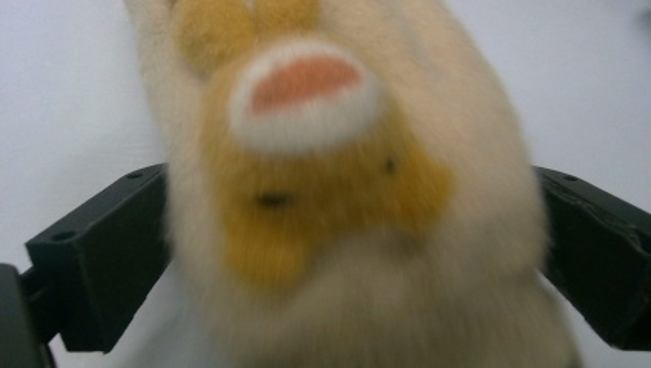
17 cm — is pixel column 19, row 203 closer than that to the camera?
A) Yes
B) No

A

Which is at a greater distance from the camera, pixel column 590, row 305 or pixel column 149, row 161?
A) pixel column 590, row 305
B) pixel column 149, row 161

B

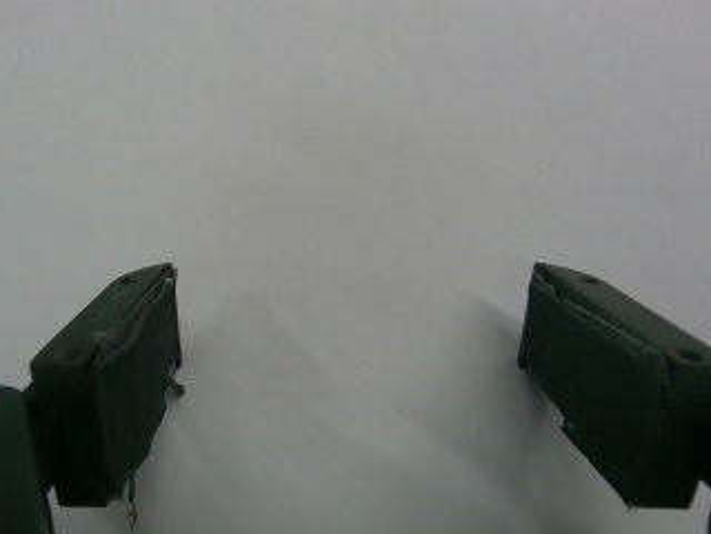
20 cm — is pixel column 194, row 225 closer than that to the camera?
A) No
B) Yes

B

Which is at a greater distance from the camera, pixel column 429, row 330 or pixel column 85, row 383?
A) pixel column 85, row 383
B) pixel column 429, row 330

B

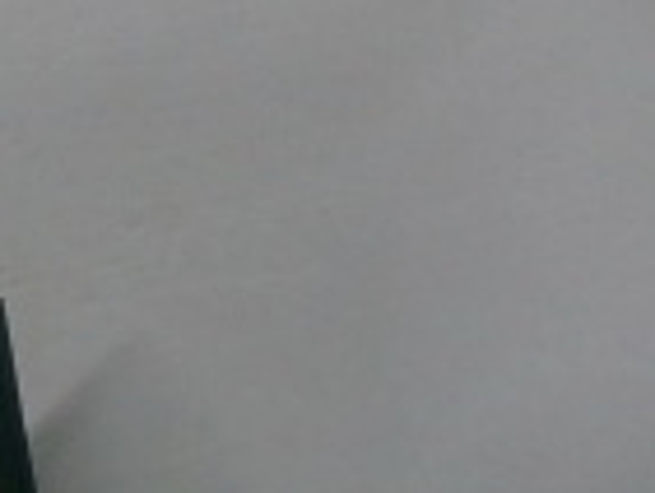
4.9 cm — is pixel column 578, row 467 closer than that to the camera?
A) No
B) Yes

A

